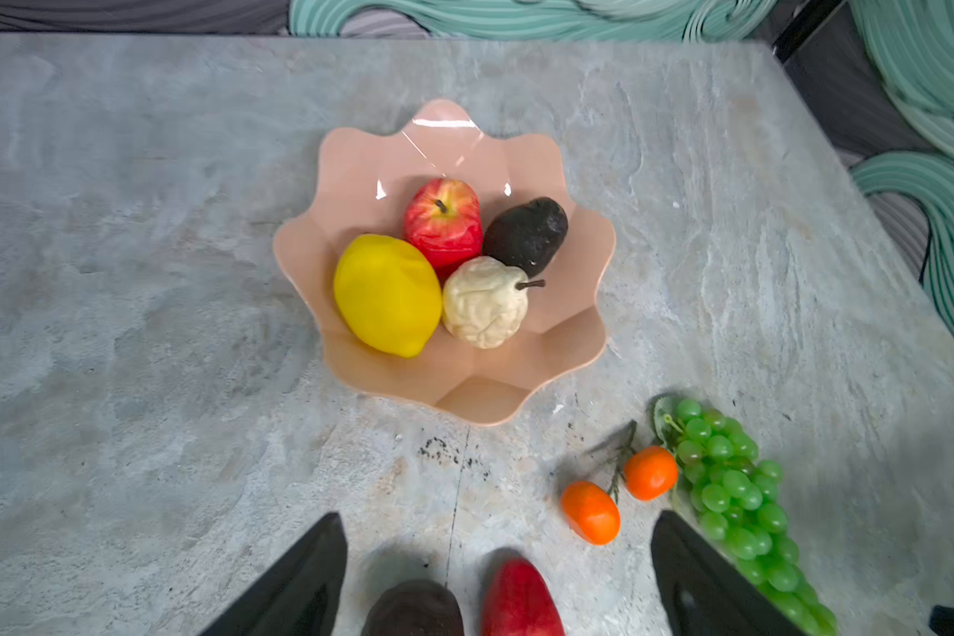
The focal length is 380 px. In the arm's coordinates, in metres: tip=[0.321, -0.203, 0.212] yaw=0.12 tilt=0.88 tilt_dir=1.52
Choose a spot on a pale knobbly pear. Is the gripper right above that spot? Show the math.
Pale knobbly pear: pixel (485, 309)
Spot straight below the gripper: (439, 496)
Error right in the image ≈ 0.020 m
Error up in the image ≈ 0.110 m
Image right, in the arm's axes = (cos(yaw), sin(yaw)) = (cos(0.12), sin(0.12)) = (0.993, 0.120)
Image up, in the arm's axes = (-sin(yaw), cos(yaw)) = (-0.120, 0.993)
Move = error right · image right + error up · image up = 0.020 · (0.993, 0.120) + 0.110 · (-0.120, 0.993) = (0.007, 0.112) m
Target = tip + move = (0.321, -0.203) + (0.007, 0.112) = (0.328, -0.091) m
Distance to move = √(0.007² + 0.112²) = 0.112 m
Lined up (within 0.02 m)? 0.112 ≥ 0.02, so no
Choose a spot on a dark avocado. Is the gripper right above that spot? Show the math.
Dark avocado: pixel (524, 234)
Spot straight below the gripper: (439, 496)
Error right in the image ≈ 0.051 m
Error up in the image ≈ 0.172 m
Image right, in the arm's axes = (cos(yaw), sin(yaw)) = (cos(0.12), sin(0.12)) = (0.993, 0.120)
Image up, in the arm's axes = (-sin(yaw), cos(yaw)) = (-0.120, 0.993)
Move = error right · image right + error up · image up = 0.051 · (0.993, 0.120) + 0.172 · (-0.120, 0.993) = (0.030, 0.177) m
Target = tip + move = (0.321, -0.203) + (0.030, 0.177) = (0.351, -0.026) m
Distance to move = √(0.030² + 0.177²) = 0.180 m
Lined up (within 0.02 m)? 0.180 ≥ 0.02, so no
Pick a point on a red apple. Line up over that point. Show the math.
Red apple: pixel (443, 220)
Spot straight below the gripper: (439, 496)
Error right in the image ≈ -0.011 m
Error up in the image ≈ 0.178 m
Image right, in the arm's axes = (cos(yaw), sin(yaw)) = (cos(0.12), sin(0.12)) = (0.993, 0.120)
Image up, in the arm's axes = (-sin(yaw), cos(yaw)) = (-0.120, 0.993)
Move = error right · image right + error up · image up = -0.011 · (0.993, 0.120) + 0.178 · (-0.120, 0.993) = (-0.032, 0.175) m
Target = tip + move = (0.321, -0.203) + (-0.032, 0.175) = (0.289, -0.028) m
Distance to move = √((-0.032)² + 0.175²) = 0.178 m
Already lined up (within 0.02 m)? 0.178 ≥ 0.02, so no
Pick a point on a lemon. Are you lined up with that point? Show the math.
Lemon: pixel (385, 295)
Spot straight below the gripper: (439, 496)
Error right in the image ≈ -0.046 m
Error up in the image ≈ 0.113 m
Image right, in the arm's axes = (cos(yaw), sin(yaw)) = (cos(0.12), sin(0.12)) = (0.993, 0.120)
Image up, in the arm's axes = (-sin(yaw), cos(yaw)) = (-0.120, 0.993)
Move = error right · image right + error up · image up = -0.046 · (0.993, 0.120) + 0.113 · (-0.120, 0.993) = (-0.059, 0.107) m
Target = tip + move = (0.321, -0.203) + (-0.059, 0.107) = (0.262, -0.096) m
Distance to move = √((-0.059)² + 0.107²) = 0.122 m
Lined up (within 0.02 m)? 0.122 ≥ 0.02, so no
